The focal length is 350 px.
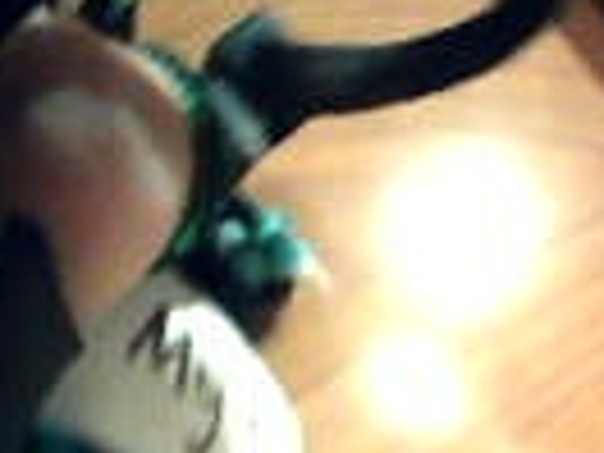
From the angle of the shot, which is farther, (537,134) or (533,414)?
(537,134)

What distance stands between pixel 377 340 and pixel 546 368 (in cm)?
3.8

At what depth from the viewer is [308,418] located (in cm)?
5.8

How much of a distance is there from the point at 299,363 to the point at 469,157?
0.057 metres

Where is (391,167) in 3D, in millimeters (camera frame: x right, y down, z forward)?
(18, -13, 73)

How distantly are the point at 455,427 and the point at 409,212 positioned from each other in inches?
1.76

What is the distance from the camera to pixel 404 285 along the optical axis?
0.065 m

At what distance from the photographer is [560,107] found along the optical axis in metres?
0.079

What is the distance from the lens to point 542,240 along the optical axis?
0.065 m

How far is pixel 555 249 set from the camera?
0.064 metres

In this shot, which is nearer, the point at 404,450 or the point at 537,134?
the point at 404,450

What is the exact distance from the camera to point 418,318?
2.45 inches

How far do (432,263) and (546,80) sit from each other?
0.067m

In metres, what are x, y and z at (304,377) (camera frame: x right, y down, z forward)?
(-0.001, 0.027, 0.060)

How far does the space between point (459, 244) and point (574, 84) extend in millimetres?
68

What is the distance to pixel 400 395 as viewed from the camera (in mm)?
57

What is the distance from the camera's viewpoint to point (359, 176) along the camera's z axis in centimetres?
7.2

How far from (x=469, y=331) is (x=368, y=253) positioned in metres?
0.025

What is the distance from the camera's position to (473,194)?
0.229ft

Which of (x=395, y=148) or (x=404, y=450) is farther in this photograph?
(x=395, y=148)

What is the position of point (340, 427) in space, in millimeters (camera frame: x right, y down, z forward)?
(6, 36, 56)
